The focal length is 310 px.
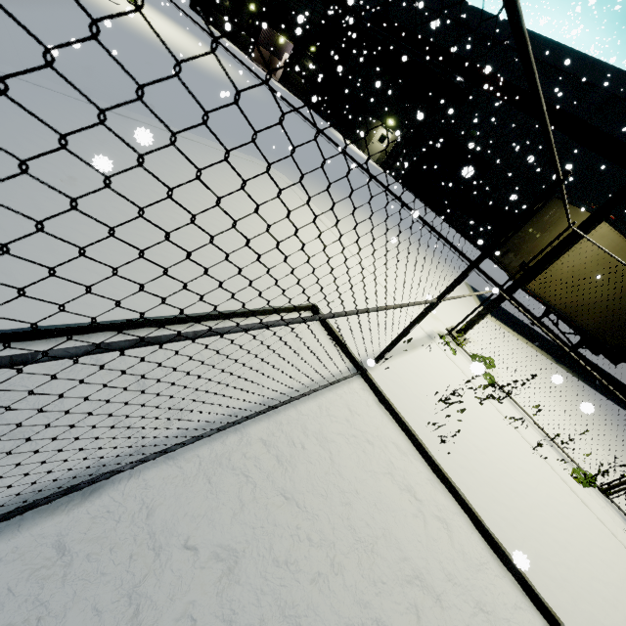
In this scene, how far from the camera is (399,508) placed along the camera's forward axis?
310 centimetres

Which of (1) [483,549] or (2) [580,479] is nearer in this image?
(1) [483,549]

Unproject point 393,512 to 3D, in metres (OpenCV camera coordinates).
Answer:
(0.78, 1.93, 3.03)

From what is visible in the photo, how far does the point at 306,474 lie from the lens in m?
2.83

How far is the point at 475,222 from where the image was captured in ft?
71.5

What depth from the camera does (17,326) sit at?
89.3 inches

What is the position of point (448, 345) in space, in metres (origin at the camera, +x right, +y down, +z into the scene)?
(2.86, 0.69, 6.61)

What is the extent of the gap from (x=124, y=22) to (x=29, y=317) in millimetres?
17790

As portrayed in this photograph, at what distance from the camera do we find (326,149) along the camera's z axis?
726 inches

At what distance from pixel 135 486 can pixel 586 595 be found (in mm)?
4770

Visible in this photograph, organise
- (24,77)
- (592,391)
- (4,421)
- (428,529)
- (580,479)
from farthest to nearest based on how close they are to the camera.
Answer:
(592,391), (580,479), (24,77), (428,529), (4,421)

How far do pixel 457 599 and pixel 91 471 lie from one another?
316 cm

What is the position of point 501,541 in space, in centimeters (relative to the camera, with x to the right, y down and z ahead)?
(199, 241, 331)

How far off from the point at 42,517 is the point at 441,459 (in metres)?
3.69

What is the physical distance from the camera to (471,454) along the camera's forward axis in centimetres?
413

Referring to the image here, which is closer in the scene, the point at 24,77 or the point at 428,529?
the point at 428,529

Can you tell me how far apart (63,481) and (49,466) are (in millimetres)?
129

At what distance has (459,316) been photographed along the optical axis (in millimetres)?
9086

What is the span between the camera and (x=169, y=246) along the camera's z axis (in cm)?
383

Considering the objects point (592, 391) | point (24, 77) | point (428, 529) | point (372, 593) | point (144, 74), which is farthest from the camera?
point (592, 391)

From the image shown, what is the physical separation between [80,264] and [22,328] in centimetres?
76

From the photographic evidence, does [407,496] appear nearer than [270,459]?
No

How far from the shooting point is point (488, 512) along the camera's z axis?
3.51 metres
